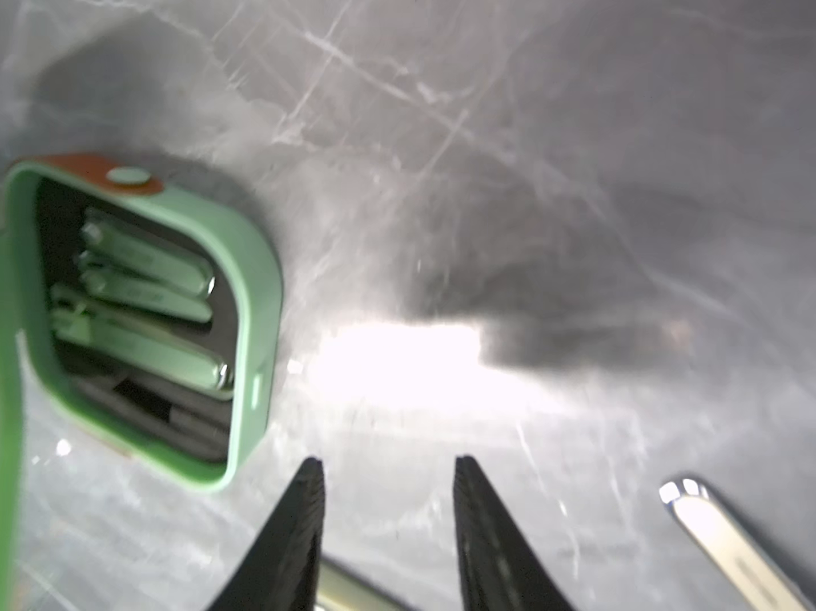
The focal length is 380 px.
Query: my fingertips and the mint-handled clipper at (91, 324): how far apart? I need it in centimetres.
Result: 12.5
